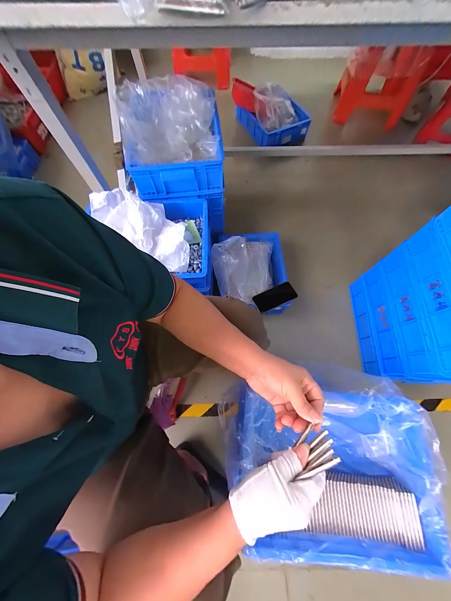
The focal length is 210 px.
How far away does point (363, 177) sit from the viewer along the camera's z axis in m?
1.180

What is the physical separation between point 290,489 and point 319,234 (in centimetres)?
144.3

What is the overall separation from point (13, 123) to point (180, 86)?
989 mm

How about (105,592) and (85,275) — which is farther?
(105,592)

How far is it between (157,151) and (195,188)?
16.1cm

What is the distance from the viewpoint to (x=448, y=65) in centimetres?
116.0

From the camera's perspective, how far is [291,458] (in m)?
0.264

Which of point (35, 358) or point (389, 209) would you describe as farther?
point (389, 209)

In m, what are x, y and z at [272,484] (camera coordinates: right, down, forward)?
(0.056, 0.219, 0.248)

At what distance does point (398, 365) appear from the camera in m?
0.657

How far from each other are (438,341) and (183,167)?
2.772 feet

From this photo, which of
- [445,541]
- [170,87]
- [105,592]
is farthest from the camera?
[170,87]

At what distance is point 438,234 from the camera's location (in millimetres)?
542

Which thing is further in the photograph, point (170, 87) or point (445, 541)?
point (170, 87)

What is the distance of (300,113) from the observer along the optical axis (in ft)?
4.037

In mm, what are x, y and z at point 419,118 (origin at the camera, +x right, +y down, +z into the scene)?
(1248, -1168, 1336)

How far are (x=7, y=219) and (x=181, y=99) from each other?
0.774 metres

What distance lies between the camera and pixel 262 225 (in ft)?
4.629

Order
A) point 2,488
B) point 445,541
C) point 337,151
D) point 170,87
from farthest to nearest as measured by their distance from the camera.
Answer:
point 337,151
point 170,87
point 445,541
point 2,488

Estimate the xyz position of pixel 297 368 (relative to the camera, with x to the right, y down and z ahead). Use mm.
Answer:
(110, 104, 317)

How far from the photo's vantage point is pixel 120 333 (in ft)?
0.854

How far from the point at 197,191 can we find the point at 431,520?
1007 mm

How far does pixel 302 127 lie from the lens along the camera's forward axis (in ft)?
4.029
